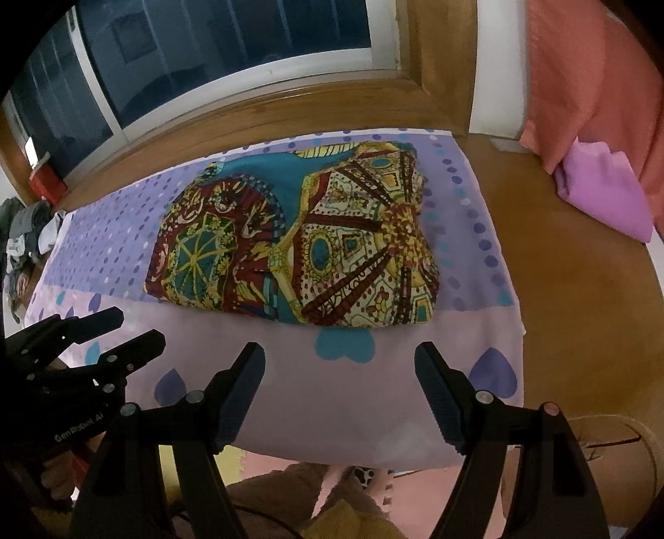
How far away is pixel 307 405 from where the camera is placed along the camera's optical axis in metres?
0.167

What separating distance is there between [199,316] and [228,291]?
0.058m

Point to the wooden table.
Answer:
(572,265)

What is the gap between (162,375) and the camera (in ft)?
0.627

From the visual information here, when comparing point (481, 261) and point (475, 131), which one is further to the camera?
point (475, 131)

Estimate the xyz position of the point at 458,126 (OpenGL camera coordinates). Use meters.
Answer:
(0.199, 0.251, -0.323)

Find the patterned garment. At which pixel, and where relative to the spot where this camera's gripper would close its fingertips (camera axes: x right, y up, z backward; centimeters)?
(299,245), offset (-3.0, 6.4, -6.7)

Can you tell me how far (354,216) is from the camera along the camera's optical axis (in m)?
0.192

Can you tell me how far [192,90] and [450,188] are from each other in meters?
0.536

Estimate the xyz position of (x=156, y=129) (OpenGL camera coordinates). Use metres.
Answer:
(-0.411, 0.345, -0.393)

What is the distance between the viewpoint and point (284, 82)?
0.350 m

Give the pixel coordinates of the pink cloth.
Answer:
(601, 194)

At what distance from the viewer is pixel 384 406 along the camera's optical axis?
0.520 ft

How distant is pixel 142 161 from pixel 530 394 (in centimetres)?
72.6

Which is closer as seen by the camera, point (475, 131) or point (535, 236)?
point (535, 236)

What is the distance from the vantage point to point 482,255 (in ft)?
0.674

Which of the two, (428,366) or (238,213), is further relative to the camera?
(238,213)

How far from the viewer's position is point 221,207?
25.2 cm

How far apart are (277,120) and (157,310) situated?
0.330 m

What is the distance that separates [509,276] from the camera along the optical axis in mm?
188
